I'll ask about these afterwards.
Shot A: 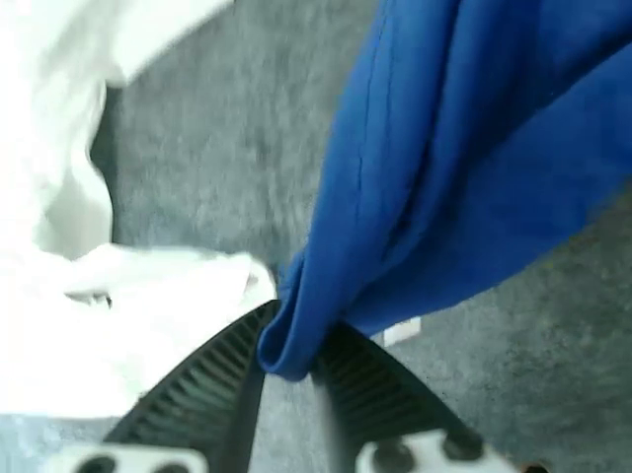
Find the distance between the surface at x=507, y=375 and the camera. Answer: About 224 millimeters
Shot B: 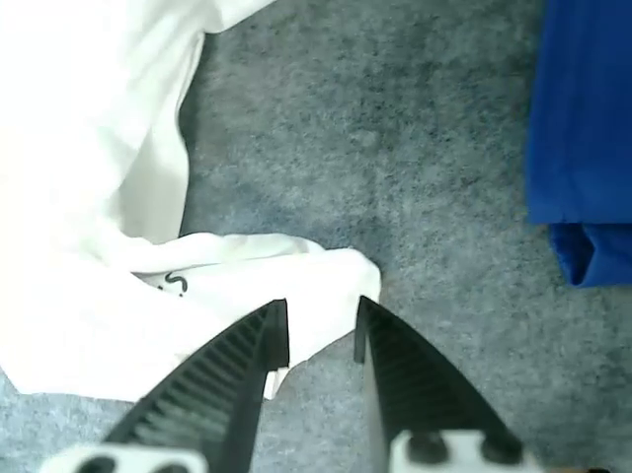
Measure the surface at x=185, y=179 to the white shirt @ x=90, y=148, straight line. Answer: About 44 millimeters
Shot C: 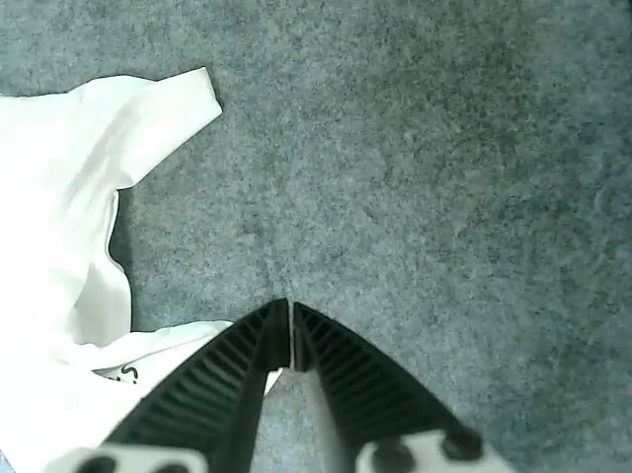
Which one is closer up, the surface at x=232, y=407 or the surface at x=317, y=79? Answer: The surface at x=232, y=407
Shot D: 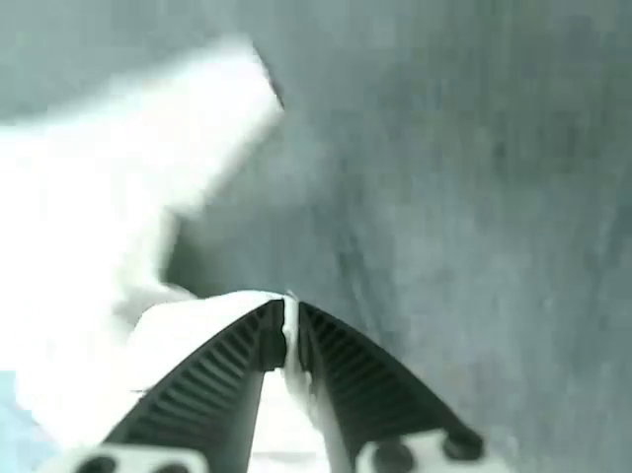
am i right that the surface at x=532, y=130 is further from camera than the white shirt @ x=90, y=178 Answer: Nope
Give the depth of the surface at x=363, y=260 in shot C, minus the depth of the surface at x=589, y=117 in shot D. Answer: 71 millimeters
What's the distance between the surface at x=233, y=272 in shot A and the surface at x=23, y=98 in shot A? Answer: About 130 millimeters
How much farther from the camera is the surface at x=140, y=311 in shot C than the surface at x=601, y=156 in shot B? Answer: 90 millimeters
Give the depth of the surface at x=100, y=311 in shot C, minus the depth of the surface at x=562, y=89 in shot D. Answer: 95 millimeters
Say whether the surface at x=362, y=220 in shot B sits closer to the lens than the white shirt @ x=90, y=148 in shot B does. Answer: Nope
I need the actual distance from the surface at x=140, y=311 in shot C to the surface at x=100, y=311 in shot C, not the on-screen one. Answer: About 26 millimeters
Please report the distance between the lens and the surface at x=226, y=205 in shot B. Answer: About 207 millimeters
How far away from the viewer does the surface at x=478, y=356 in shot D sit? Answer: About 205 millimeters
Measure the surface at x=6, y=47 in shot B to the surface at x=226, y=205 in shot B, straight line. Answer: About 104 millimeters
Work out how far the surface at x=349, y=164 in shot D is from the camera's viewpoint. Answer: About 205 millimeters
